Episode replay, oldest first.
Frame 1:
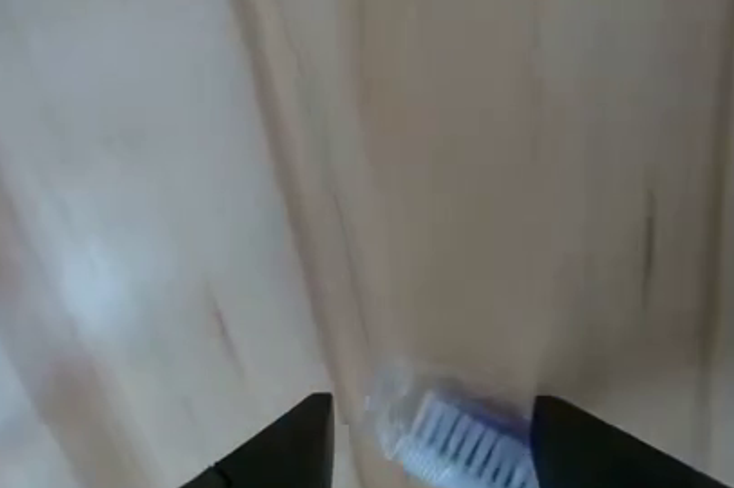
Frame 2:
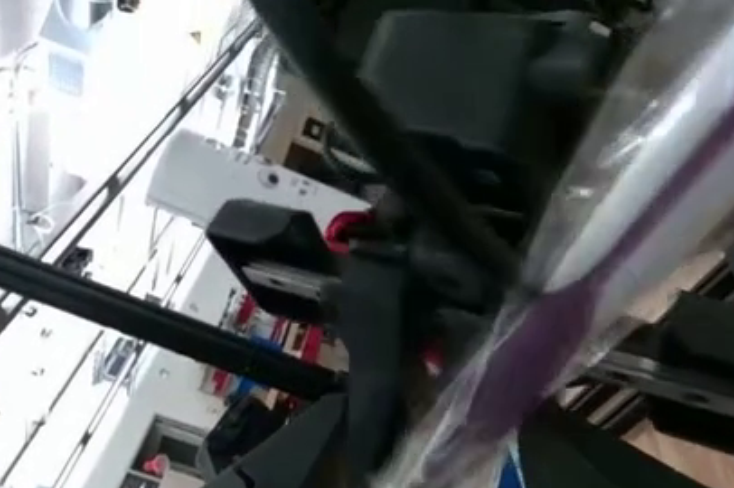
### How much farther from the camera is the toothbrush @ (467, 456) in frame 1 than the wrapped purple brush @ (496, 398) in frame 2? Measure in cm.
2.3 centimetres.

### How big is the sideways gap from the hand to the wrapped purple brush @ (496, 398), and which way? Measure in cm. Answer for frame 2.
Right 1.0 centimetres.

